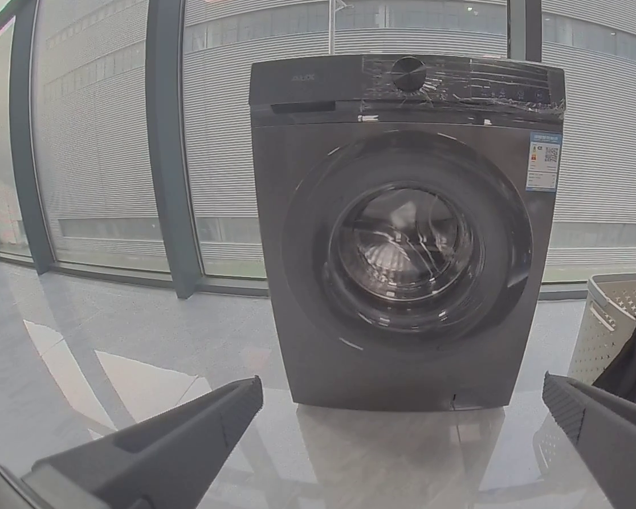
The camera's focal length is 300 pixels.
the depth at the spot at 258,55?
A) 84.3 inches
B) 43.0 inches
B
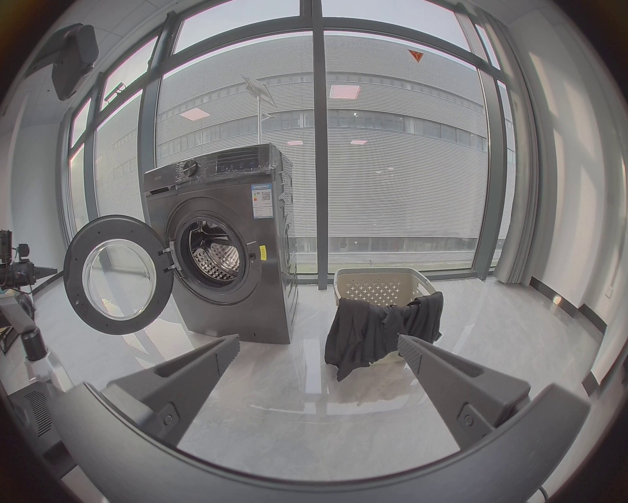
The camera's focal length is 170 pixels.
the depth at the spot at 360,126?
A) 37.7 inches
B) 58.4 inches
A
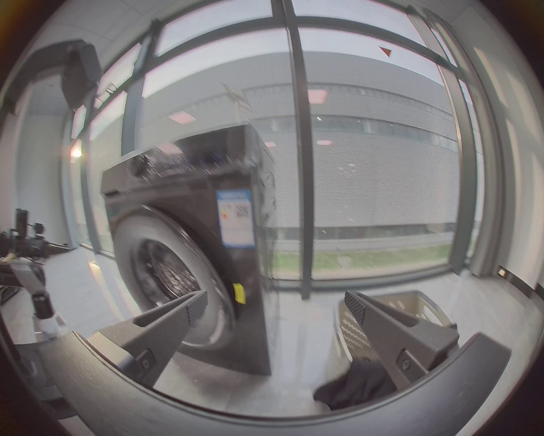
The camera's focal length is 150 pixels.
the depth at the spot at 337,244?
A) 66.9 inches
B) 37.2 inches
B
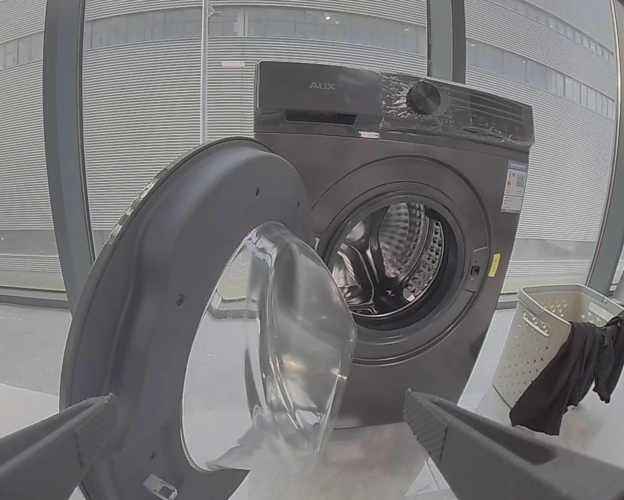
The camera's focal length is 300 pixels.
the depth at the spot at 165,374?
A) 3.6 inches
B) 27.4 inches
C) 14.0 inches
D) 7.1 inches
D
